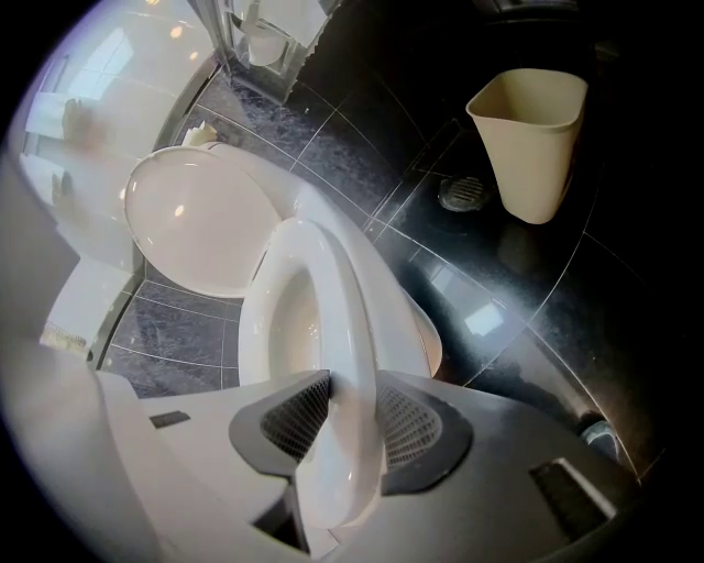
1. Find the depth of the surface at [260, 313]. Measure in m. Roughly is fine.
about 0.34 m
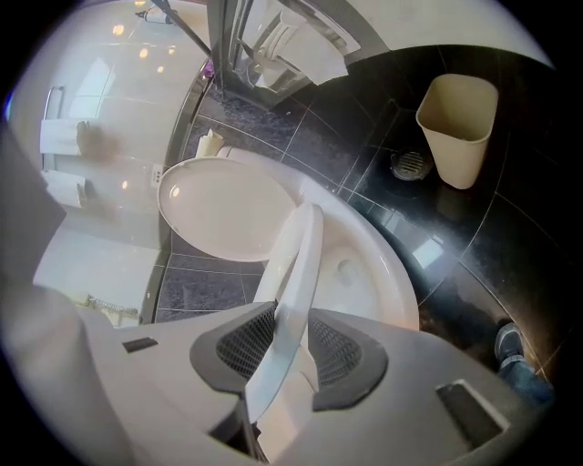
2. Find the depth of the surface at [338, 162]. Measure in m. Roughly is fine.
about 0.70 m
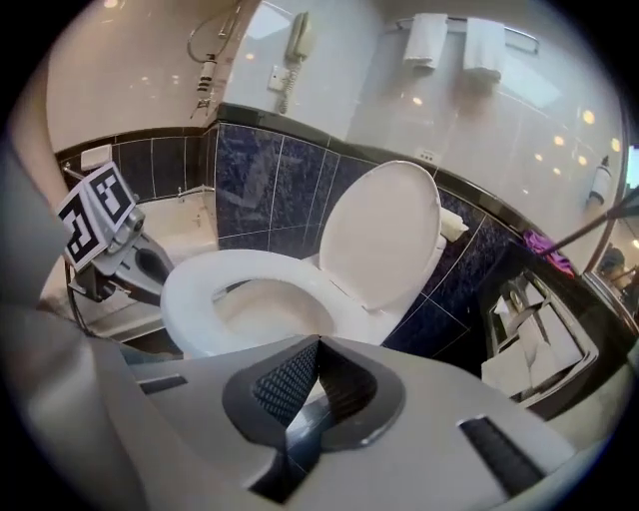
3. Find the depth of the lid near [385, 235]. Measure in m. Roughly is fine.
about 0.42 m
